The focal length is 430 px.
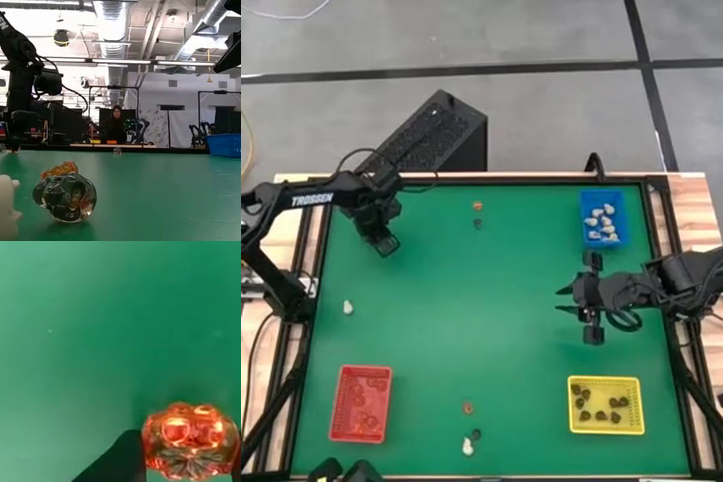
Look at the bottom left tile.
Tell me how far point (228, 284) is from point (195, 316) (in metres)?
0.010

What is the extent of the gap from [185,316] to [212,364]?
1.4 cm

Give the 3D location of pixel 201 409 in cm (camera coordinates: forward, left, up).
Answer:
(10.4, -2.0, -1.2)

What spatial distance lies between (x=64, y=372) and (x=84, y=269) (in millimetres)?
26

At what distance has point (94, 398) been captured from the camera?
0.365 feet

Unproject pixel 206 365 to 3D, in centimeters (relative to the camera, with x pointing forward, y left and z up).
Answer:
(10.4, -2.1, -0.1)

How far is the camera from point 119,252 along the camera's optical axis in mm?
98

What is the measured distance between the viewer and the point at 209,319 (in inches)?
3.94

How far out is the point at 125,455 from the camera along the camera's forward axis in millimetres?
89

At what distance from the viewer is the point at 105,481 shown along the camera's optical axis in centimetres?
7.7

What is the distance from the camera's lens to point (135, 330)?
0.104m

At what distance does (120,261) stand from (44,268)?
1.8cm

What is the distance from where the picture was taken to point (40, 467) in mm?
120

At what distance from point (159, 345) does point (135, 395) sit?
1.5cm

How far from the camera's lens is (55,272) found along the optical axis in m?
0.102

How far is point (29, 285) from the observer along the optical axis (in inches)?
4.07

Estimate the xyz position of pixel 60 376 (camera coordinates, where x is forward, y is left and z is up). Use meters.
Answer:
(0.110, 0.015, -0.004)
